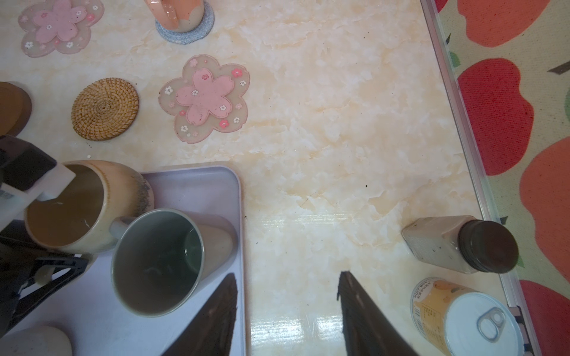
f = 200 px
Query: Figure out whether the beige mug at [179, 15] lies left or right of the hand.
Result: Left
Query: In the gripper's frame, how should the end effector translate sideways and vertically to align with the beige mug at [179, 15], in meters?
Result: 0.172 meters to the left, 0.151 meters up
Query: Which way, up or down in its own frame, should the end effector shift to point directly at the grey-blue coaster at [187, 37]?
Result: Up
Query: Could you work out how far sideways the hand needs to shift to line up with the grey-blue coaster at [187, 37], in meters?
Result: 0.178 meters to the left
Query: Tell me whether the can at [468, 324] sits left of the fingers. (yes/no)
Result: No
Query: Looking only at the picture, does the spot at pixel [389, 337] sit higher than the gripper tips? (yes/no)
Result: No
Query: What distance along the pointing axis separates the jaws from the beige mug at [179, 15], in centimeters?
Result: 33.3 centimeters
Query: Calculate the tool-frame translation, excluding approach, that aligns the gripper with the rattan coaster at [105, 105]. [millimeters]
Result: 298 millimeters to the left, 28 millimeters up
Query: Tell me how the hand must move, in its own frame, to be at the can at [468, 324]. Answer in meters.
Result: 0.182 meters to the right, 0.133 meters down, 0.050 meters forward
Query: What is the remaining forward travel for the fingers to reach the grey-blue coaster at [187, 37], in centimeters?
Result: 36.3 centimeters
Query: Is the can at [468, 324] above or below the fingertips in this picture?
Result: Below
